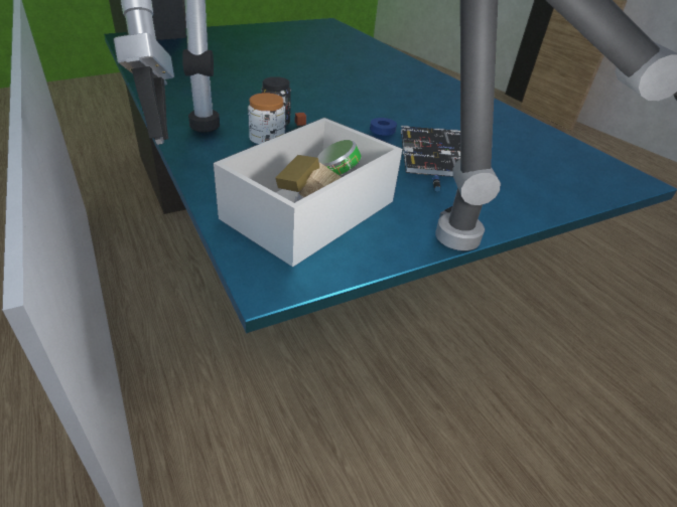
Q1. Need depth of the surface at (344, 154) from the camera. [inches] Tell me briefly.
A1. I'd say 34.9 in.

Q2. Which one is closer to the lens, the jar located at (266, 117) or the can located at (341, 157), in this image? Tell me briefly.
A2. Going with the can.

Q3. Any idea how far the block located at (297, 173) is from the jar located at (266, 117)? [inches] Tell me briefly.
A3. That's roughly 13.0 in.

